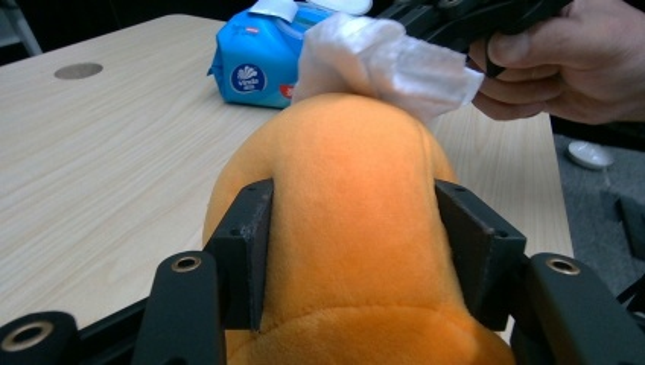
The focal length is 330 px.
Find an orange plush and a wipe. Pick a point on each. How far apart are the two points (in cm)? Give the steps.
Orange plush: pixel (364, 303), depth ≈ 7.2 cm
Wipe: pixel (361, 58), depth ≈ 11.6 cm
Gap across the image ≈ 7.0 cm
Depth gap = 11.6 − 7.2 = 4.4 cm
Straight-line distance = √(gap across the image² + depth gap²) = √(7.0² + 4.4²) = 8.3 cm
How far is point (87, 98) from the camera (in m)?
0.338
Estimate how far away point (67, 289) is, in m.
0.180
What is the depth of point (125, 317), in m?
0.063
